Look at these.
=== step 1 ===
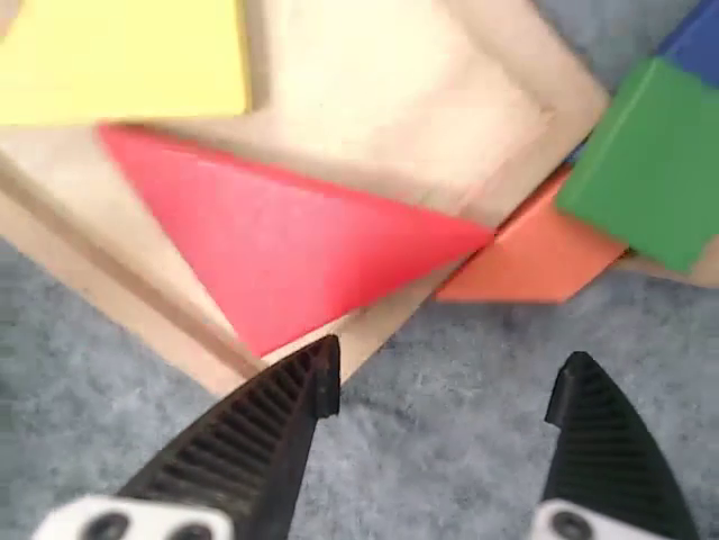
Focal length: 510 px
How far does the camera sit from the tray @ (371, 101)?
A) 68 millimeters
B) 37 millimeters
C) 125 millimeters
C)
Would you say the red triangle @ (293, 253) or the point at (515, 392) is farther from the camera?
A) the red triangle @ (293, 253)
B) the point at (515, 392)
B)
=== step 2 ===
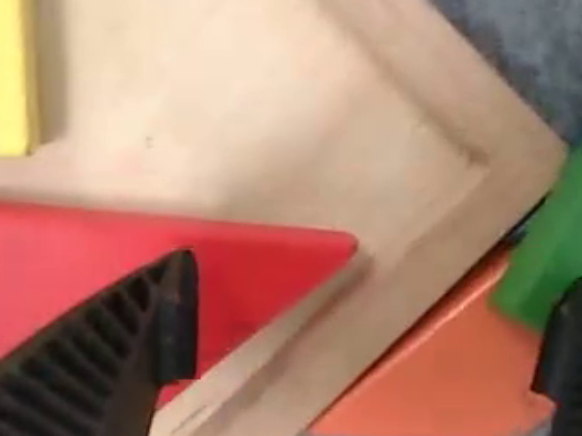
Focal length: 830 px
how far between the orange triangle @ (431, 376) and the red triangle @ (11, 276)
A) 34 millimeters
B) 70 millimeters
B)
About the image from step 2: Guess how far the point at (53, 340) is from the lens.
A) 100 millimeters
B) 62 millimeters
A)
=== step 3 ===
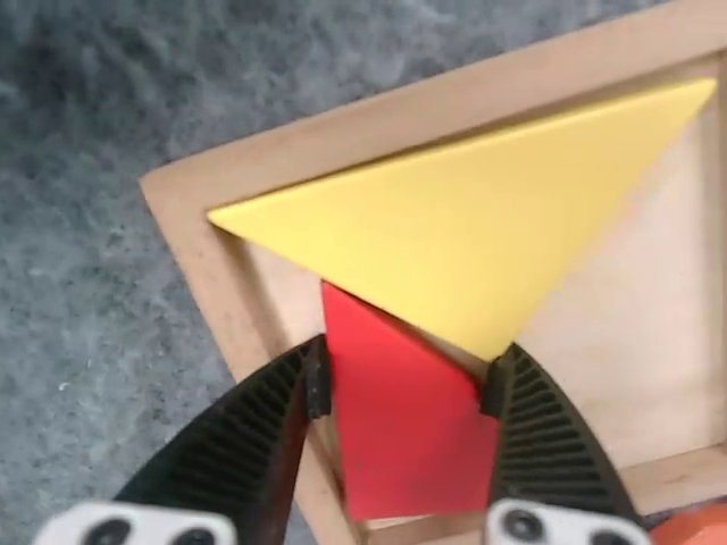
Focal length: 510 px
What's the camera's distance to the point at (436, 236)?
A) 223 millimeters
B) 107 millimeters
B)
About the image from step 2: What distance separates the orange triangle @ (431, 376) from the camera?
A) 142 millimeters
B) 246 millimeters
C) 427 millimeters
A)
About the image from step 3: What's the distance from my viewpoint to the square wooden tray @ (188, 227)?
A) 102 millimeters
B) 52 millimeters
A)
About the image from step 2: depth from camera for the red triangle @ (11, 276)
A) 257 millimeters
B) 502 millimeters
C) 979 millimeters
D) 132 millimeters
D)
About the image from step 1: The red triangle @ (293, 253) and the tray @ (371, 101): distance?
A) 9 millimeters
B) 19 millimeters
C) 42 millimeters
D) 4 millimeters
C)
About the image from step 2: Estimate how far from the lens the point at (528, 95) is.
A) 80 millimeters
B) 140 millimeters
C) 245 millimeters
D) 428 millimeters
B)
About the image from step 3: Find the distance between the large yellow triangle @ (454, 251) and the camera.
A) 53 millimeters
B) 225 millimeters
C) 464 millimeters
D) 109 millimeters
D)
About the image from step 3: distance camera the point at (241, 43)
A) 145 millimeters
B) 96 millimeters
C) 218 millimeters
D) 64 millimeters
B)
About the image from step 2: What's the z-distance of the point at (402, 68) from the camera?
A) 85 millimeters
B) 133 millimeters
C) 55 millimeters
B)
